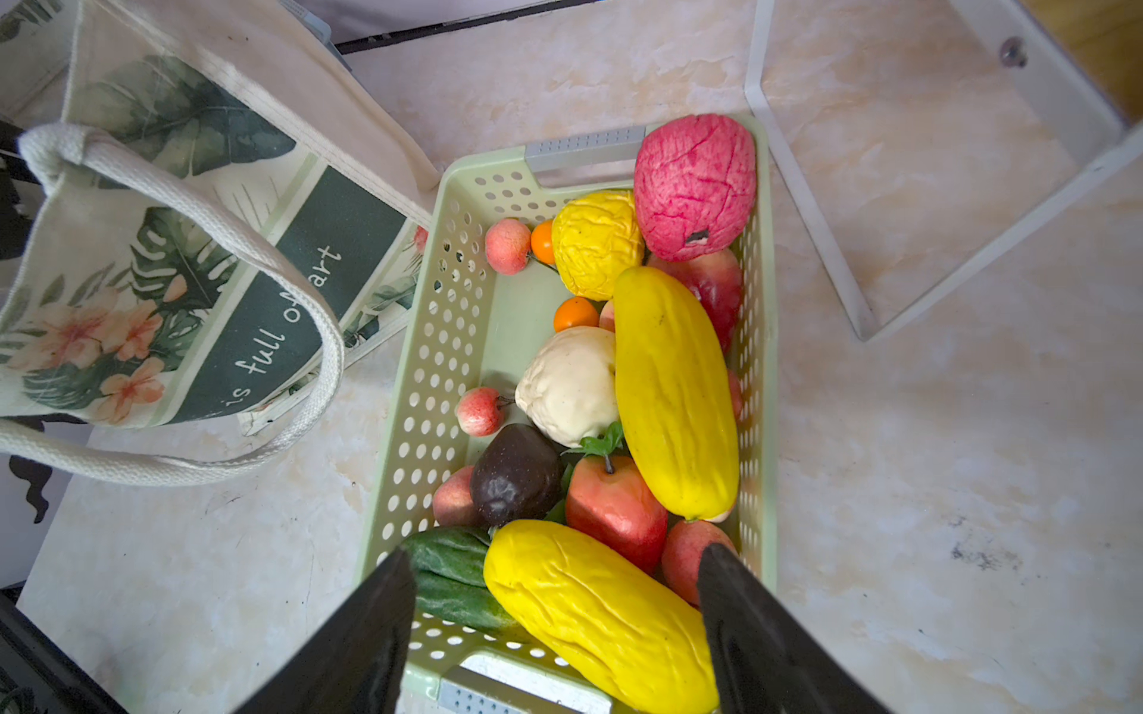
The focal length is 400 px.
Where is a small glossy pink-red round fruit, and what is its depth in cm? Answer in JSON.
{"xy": [478, 407], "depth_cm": 28.1}
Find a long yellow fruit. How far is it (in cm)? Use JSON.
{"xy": [625, 630], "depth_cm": 17.5}
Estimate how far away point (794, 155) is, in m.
0.290
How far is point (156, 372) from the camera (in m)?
0.240
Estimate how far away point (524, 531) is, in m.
0.203
